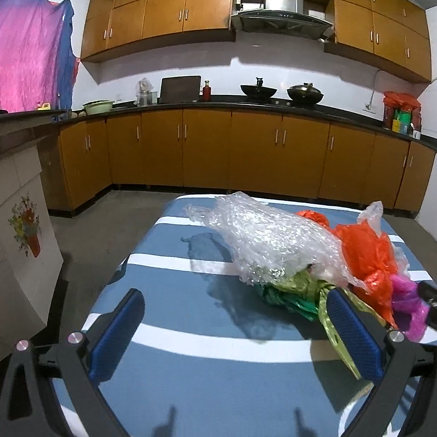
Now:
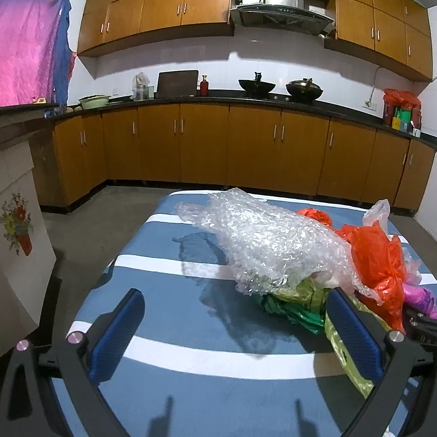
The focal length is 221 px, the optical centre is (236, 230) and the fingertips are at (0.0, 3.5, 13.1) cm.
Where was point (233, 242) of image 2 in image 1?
[237, 238]
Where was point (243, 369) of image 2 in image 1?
[247, 353]
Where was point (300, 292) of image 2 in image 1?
[297, 283]
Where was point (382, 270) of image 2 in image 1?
[371, 264]
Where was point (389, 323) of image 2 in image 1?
[380, 313]
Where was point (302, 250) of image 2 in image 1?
[297, 245]
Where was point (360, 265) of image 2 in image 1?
[350, 259]
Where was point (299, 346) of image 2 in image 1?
[297, 333]
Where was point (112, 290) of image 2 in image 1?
[123, 287]
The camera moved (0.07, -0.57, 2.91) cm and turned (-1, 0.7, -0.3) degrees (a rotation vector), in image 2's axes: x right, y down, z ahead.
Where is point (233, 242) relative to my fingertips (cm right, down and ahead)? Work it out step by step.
Match in image 1: (237, 238)
Lens distortion: small
Without the rotation = (237, 238) rotated by (1, -0.7, 0.3) degrees = (234, 234)
Shift in y = 234 - 242 = -8 px, too small to triangulate
Depth ~ 19.8 cm
Right of the camera = (x - centre x) * depth / focal length = (233 - 236) * 19.8 / 221 = -0.3 cm
Down from the camera = (y - centre y) * depth / focal length = (242 - 230) * 19.8 / 221 = 1.1 cm
Offset = (right, down, depth) - fingertips = (-0.3, 1.1, 19.8) - (0.0, 3.5, 13.1) = (-0.3, -2.4, 6.7) cm
Would closing now pinch that exact spot? no
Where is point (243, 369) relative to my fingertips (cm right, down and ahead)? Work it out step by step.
Match in image 1: (247, 353)
Lens distortion: too large to triangulate
Depth ~ 17.3 cm
Right of the camera ~ 0.6 cm
Down from the camera ~ 12.7 cm
Offset = (right, down, depth) - fingertips = (0.6, 12.7, 17.3) - (0.0, 3.5, 13.1) = (0.6, 9.2, 4.2) cm
Would closing now pinch that exact spot? no
